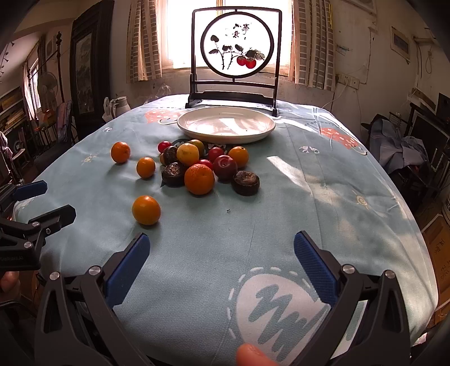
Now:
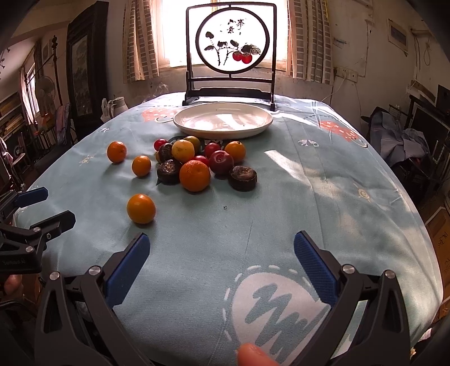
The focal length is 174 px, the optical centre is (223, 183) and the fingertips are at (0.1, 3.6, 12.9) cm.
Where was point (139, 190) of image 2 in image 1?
[143, 192]
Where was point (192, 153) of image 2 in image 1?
[197, 157]
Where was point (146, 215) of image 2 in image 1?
[151, 217]
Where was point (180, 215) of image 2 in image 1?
[184, 218]
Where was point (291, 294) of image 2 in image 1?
[291, 294]
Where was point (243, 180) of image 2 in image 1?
[246, 185]
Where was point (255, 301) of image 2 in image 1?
[258, 301]
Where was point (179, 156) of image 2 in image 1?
[184, 159]
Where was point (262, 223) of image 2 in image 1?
[264, 227]
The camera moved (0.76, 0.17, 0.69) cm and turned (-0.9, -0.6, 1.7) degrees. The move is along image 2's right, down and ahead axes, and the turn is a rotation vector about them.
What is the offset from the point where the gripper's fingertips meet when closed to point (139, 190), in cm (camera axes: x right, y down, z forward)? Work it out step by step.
Same point in image 1: (143, 192)
Lens distortion: small
Corrected for the turn = (143, 192) rotated by (0.9, 0.6, -1.7) degrees = (146, 192)
Parallax in x = 146 - 139 = 7 px, too small to triangulate
Depth by eye ≈ 24.8 cm
Right of the camera ≈ -13.1 cm
Down from the camera ≈ 1.1 cm
Offset = (right, down, depth) - fingertips = (-13.1, 1.1, 24.8) - (0.1, 3.6, 12.9) = (-13.2, -2.5, 11.9) cm
Would closing now pinch that exact spot? no
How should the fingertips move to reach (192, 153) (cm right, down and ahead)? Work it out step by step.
Same point in image 1: (197, 157)
Lens distortion: small
Corrected for the turn = (197, 157) rotated by (0.9, 0.6, -1.7) degrees = (198, 155)
Parallax in x = 198 - 192 = 6 px, too small to triangulate
Depth by eye ≈ 26.7 cm
Right of the camera ≈ -4.8 cm
Down from the camera ≈ -4.8 cm
Offset = (right, down, depth) - fingertips = (-4.8, -4.8, 26.7) - (0.1, 3.6, 12.9) = (-4.9, -8.4, 13.8) cm
Would closing now pinch that exact spot? no
